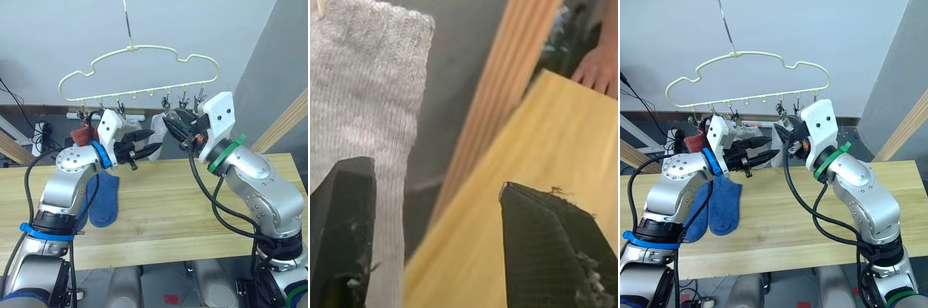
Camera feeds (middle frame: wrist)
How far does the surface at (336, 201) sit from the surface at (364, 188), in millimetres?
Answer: 7
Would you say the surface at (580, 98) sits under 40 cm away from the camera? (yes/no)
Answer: no
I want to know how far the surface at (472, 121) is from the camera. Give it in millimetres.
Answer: 503
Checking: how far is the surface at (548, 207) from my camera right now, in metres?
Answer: 0.085
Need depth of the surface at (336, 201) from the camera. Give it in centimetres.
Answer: 7.5
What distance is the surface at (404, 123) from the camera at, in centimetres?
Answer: 13.1
